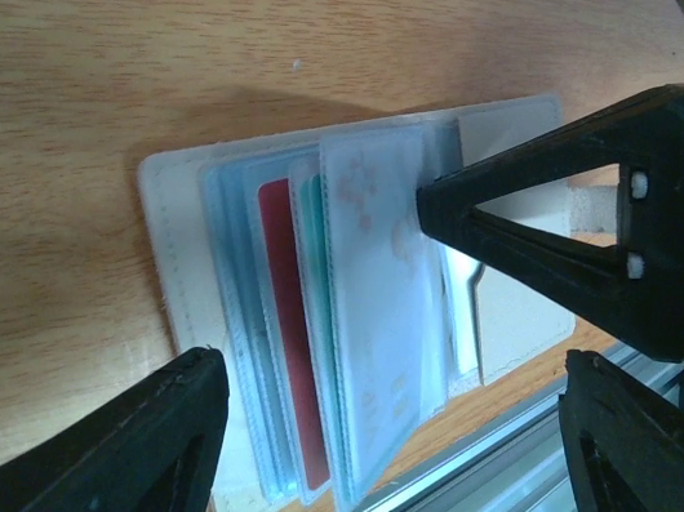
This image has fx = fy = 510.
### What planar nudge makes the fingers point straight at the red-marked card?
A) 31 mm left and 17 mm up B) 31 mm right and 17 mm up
A

